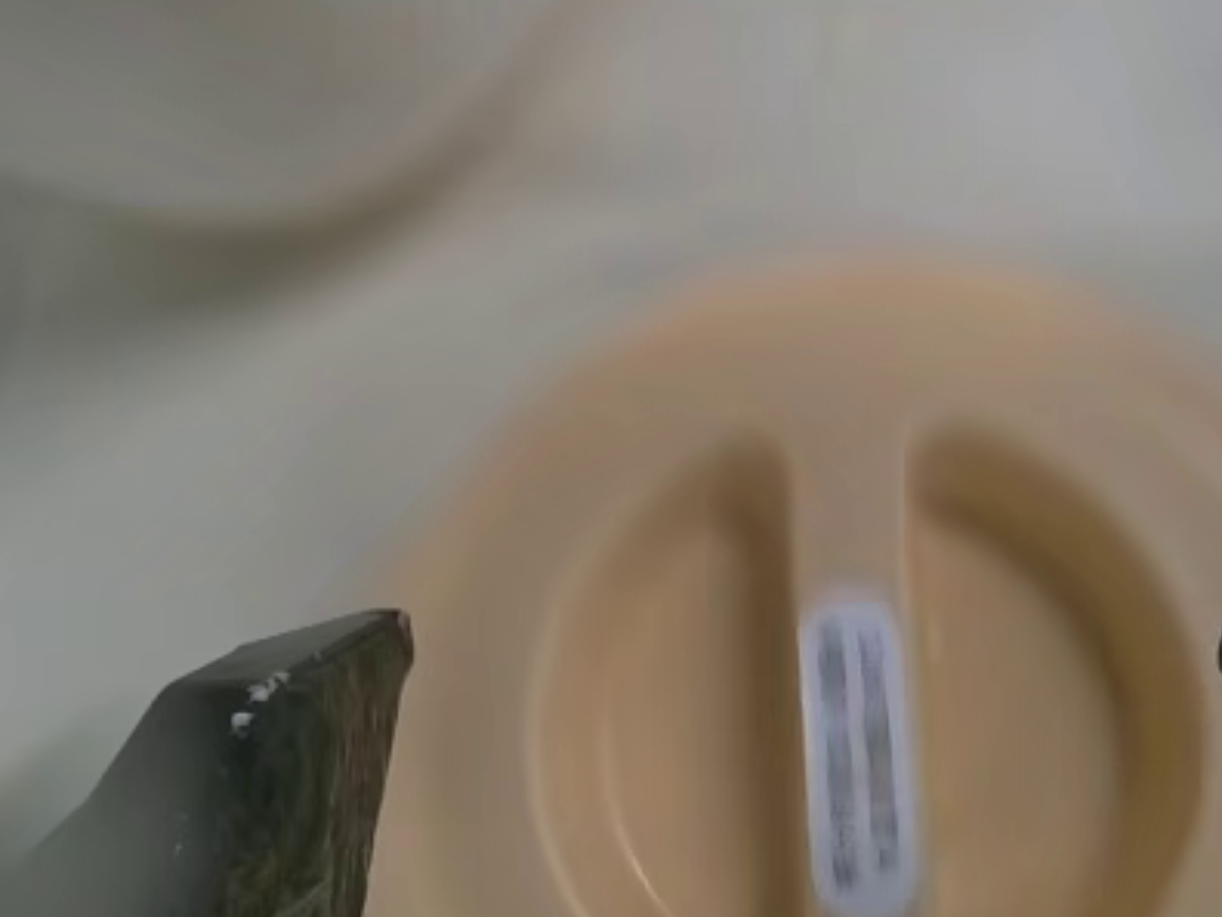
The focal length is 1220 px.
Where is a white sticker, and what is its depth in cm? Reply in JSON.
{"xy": [862, 785], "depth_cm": 14.6}
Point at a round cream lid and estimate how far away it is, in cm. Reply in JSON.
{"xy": [834, 878], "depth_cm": 14.3}
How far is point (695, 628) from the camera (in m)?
0.161
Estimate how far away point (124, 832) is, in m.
0.062
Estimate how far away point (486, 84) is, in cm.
19.0
